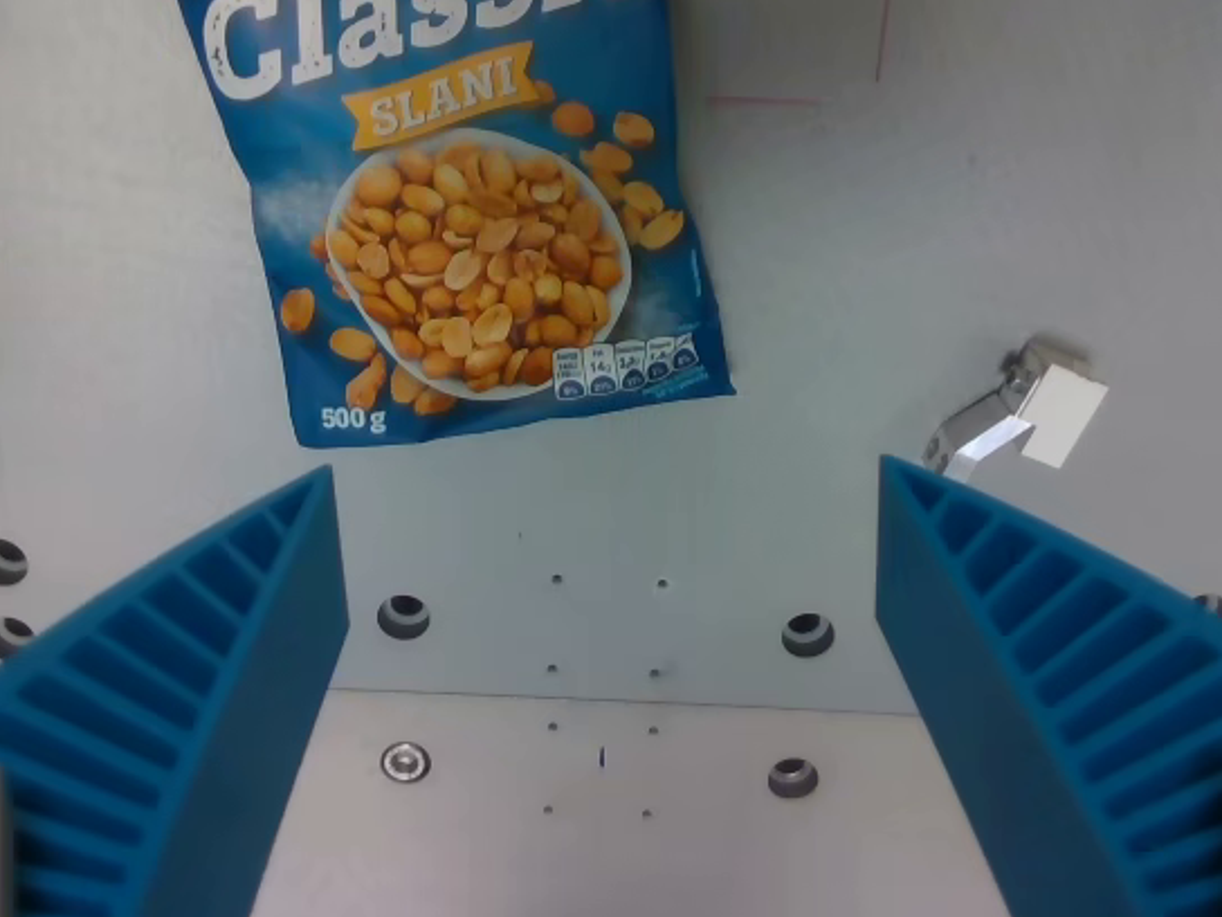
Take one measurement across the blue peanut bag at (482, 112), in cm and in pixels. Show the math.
True size ≈ 11.8 cm
Opposite edges: (235, 149), (673, 85)
Apparent size = √((673 - 235)² + (149 - 85)²) = 443 px
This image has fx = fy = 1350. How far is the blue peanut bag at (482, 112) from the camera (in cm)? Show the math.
Depth = focal length · true size / apparent size = 1350 · 11.8 / 443 = 36.0 cm
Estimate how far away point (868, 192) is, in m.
0.389
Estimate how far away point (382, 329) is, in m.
0.384
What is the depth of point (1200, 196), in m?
0.391
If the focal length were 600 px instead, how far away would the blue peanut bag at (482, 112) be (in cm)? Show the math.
Depth = focal length · true size / apparent size = 600 · 11.8 / 443 = 16.0 cm
